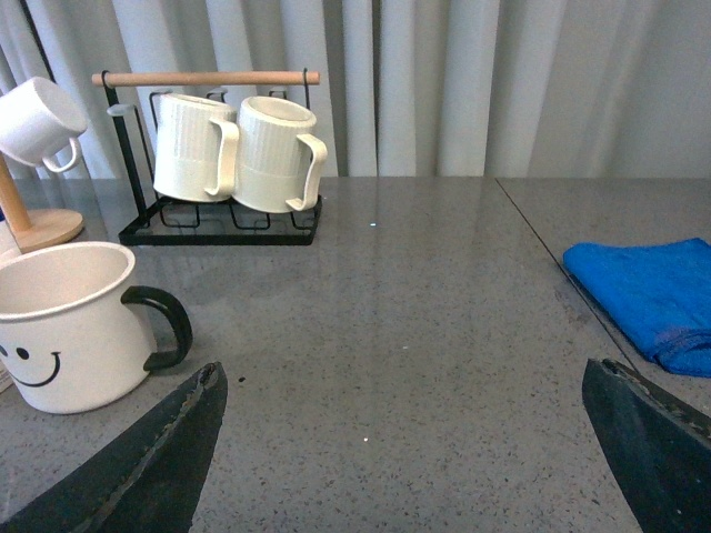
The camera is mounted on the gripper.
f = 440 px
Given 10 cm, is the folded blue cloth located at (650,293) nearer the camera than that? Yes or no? no
